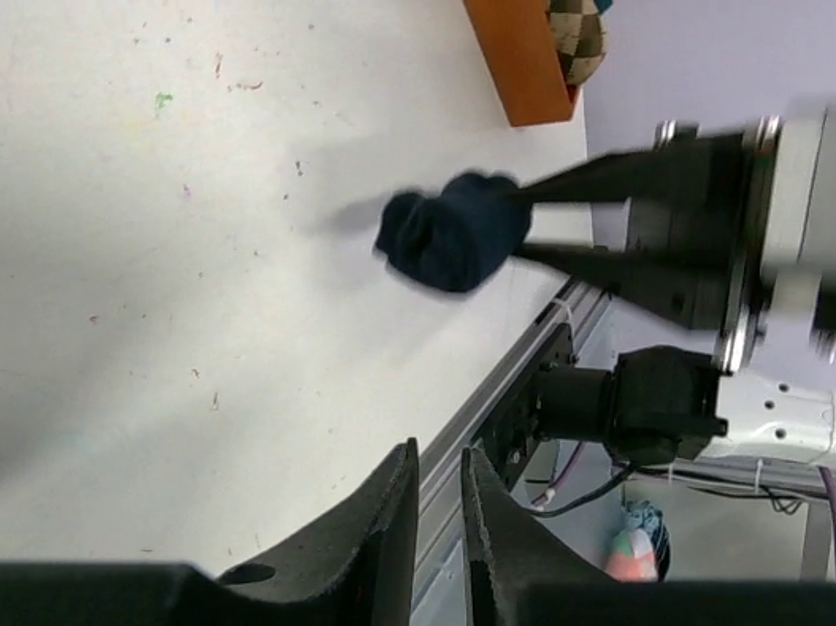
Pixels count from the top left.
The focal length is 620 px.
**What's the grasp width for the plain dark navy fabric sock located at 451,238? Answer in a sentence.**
Width-wise, the plain dark navy fabric sock located at 451,238 comes in at 4 cm.

